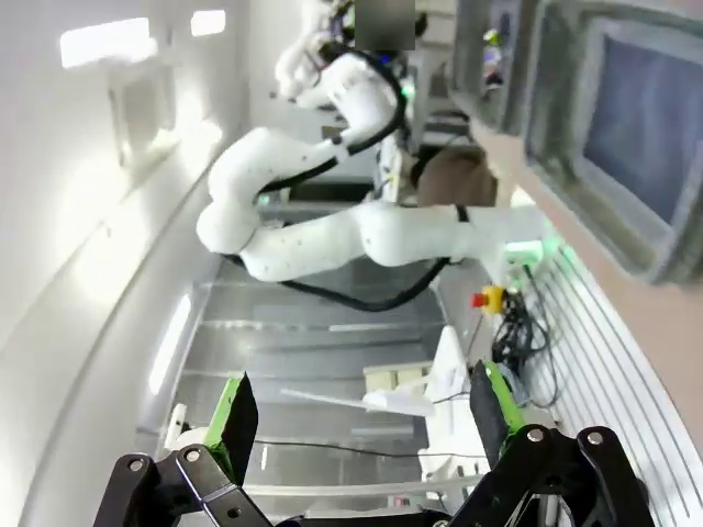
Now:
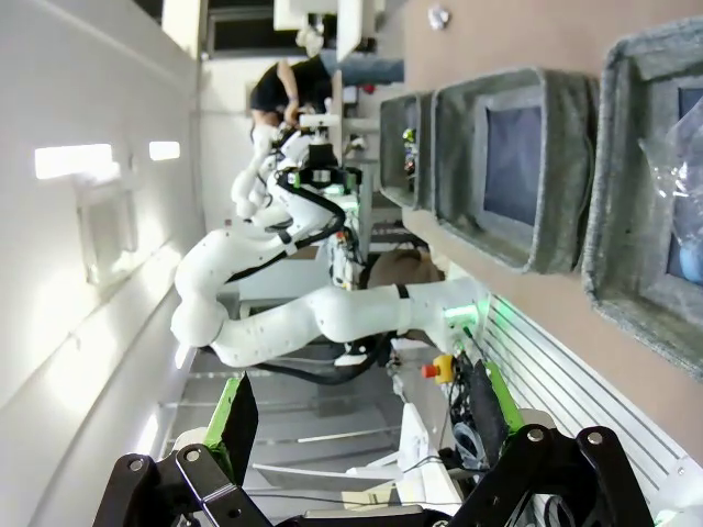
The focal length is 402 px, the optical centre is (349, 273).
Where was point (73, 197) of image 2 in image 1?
[104, 79]
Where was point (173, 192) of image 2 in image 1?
[214, 67]
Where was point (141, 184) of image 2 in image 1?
[180, 60]
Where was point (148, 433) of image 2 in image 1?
[180, 315]
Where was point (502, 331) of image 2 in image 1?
[565, 277]
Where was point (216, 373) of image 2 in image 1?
hidden
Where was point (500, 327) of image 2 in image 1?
[563, 273]
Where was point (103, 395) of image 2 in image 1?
[135, 279]
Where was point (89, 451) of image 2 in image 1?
[118, 338]
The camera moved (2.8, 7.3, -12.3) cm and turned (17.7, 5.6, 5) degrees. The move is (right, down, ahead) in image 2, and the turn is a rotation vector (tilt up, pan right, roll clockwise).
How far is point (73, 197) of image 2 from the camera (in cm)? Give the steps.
In image 1: (104, 79)
Lens distortion: too large to triangulate
Estimated depth ≈ 217.6 cm
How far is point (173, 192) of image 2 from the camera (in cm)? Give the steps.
In image 1: (214, 67)
Lens distortion: too large to triangulate
Estimated depth ≈ 435.8 cm
